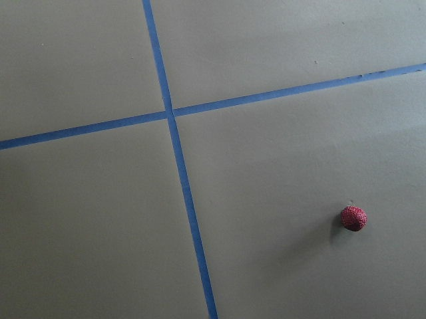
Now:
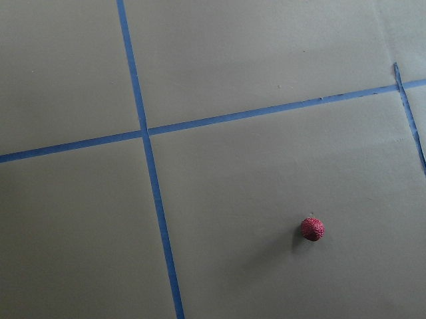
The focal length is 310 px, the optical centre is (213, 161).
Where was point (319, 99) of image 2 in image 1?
[360, 76]
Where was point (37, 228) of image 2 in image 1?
[55, 219]
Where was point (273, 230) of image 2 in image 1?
[310, 220]
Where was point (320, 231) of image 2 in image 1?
[363, 221]
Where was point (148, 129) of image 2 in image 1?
[173, 109]
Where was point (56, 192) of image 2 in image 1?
[74, 180]
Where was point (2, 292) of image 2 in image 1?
[20, 289]
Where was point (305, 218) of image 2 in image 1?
[346, 207]
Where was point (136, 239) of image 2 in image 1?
[164, 231]
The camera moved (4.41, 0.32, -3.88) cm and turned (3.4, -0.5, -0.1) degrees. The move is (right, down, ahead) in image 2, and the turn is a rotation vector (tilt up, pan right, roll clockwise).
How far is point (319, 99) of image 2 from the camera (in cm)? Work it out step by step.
In image 1: (360, 76)
Lens distortion: small
With the camera's turn undone = (360, 76) rotated by (-3.4, 0.5, 0.1) degrees = (361, 95)
Parallax in x = 361 - 319 = 42 px
Pixels from centre = 361 - 213 = 148 px
Depth = (focal length * move right - pixels from centre * move ahead) / parallax = (310 * 4.41 - 148 * (-3.88)) / 42 = (1367.1 - (-574.24)) / 42 = 1941.34 / 42 = 46.2 cm
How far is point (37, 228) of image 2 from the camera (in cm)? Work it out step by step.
In image 1: (55, 219)
Lens distortion: small
With the camera's turn undone = (55, 219) rotated by (-3.4, 0.5, 0.1) degrees = (56, 238)
Parallax in x = 56 - 37 = 19 px
Pixels from centre = 56 - 213 = -157 px
Depth = (focal length * move right - pixels from centre * move ahead) / parallax = (310 * 4.41 - (-157) * (-3.88)) / 19 = (1367.1 - 609.16) / 19 = 757.94 / 19 = 39.9 cm
